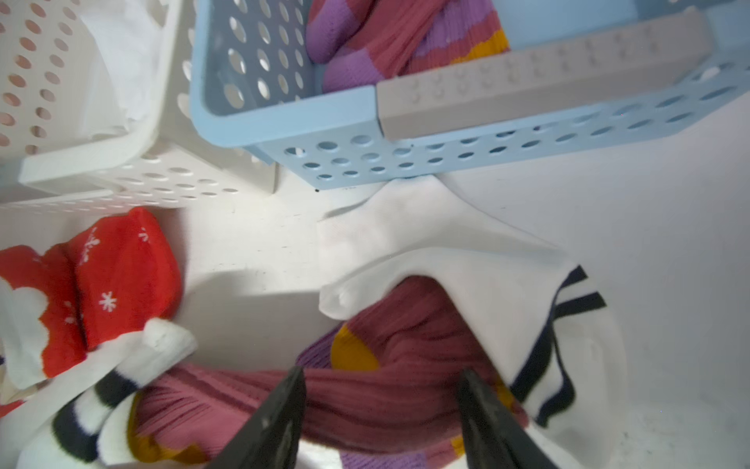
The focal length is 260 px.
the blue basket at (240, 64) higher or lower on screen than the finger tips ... higher
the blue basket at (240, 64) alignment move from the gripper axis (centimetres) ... 5.8 left / 9.8 up
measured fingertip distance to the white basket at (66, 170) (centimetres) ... 13.6
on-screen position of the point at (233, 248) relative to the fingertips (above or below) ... above
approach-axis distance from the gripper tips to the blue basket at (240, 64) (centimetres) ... 6.3
